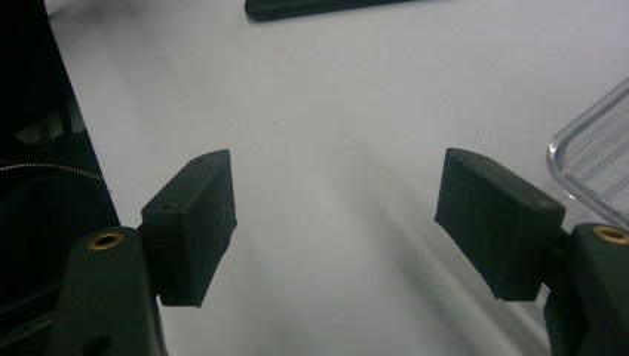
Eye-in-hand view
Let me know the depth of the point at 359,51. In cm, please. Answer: 20.4 centimetres
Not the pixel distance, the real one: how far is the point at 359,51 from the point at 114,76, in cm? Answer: 20.2 centimetres
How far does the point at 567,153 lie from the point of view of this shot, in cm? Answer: 14.4 centimetres
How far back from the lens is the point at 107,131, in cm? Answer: 23.8 centimetres
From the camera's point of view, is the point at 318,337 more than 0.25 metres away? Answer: No
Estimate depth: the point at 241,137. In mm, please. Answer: 201 millimetres
